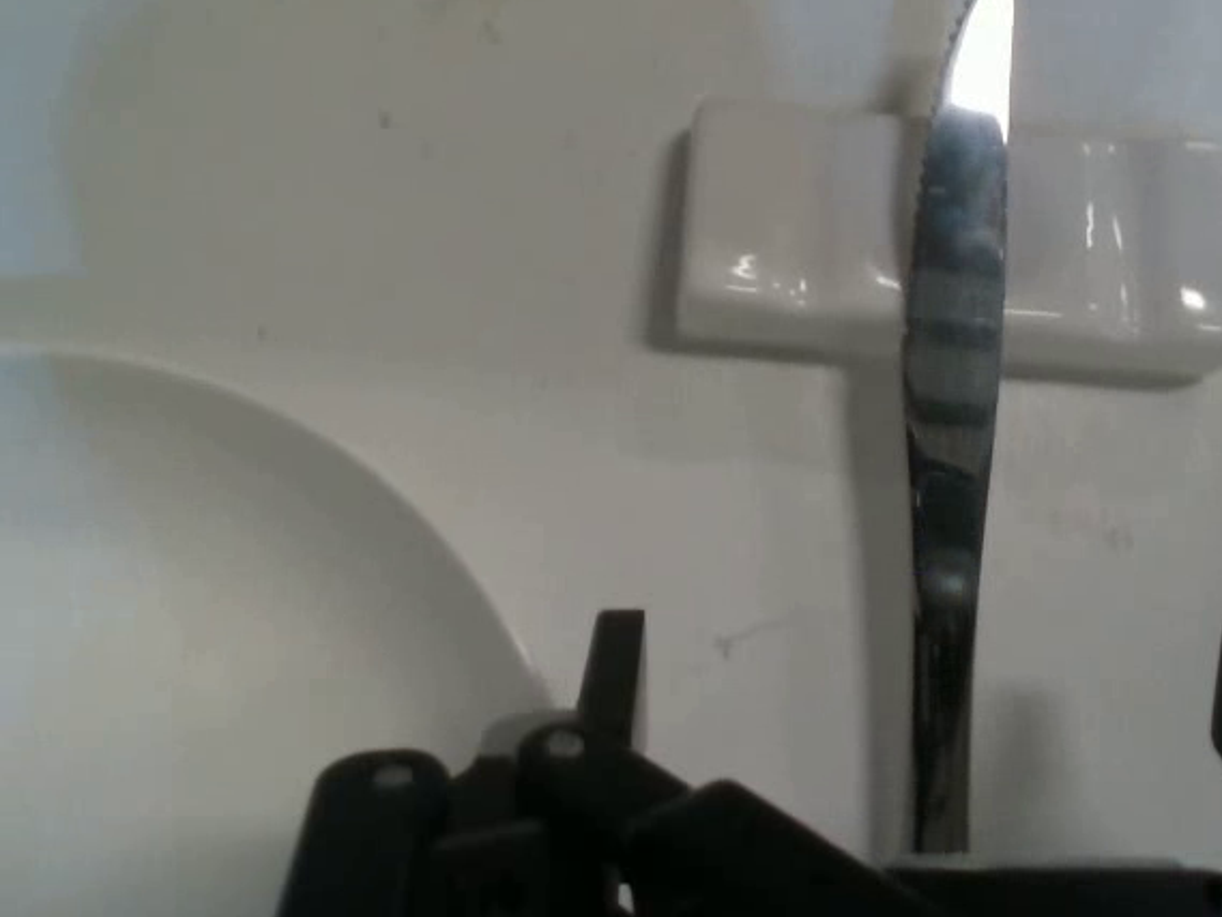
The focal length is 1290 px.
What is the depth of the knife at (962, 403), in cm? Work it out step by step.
True size ≈ 1.6 cm
Opposite edges: (904, 401), (994, 405)
Size in pixels = sqrt((994 - 904)^2 + (405 - 401)^2) = 90 px
Depth = focal length * true size / size in pixels = 1290 * 1.6 / 90 = 22.9 cm
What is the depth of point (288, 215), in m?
0.248
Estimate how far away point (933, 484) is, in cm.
23.8
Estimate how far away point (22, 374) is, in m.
0.212
